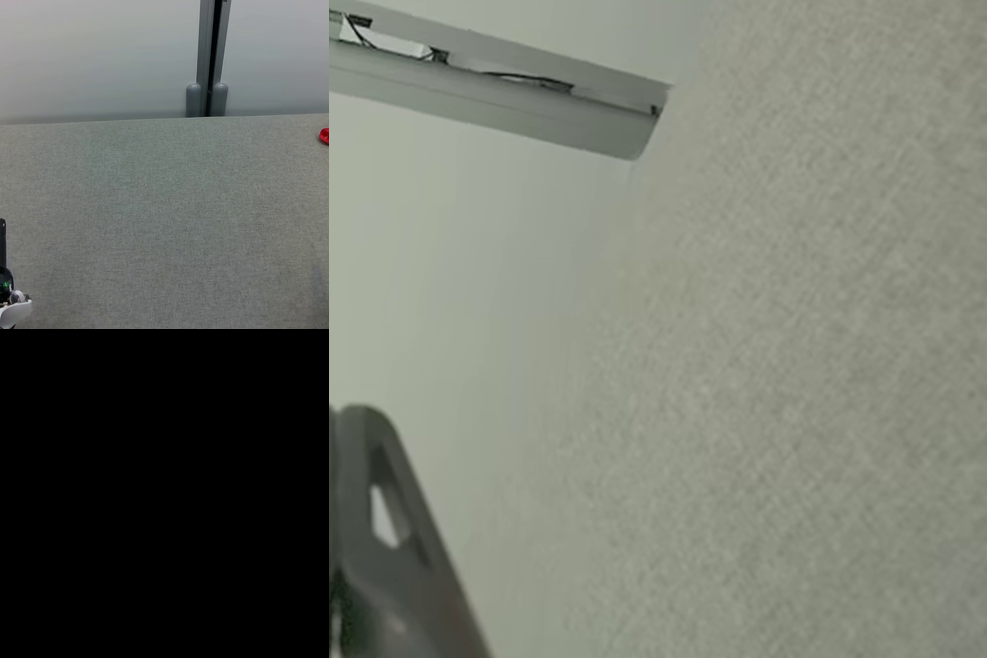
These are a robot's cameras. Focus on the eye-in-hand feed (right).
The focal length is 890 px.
The distance from the camera to the surface at x=329, y=19 is 610 mm.
Comparing the surface at x=767, y=127 and the surface at x=387, y=33, the more distant object is the surface at x=387, y=33.
Of the surface at x=463, y=96 and the surface at x=668, y=345, the one in front from the camera's view is the surface at x=668, y=345.
The range from the camera to the surface at x=792, y=150 is 296 mm.
The distance separating the surface at x=671, y=532 and the surface at x=792, y=150 is roughly 123 mm.
The surface at x=671, y=532 is at a depth of 298 mm.
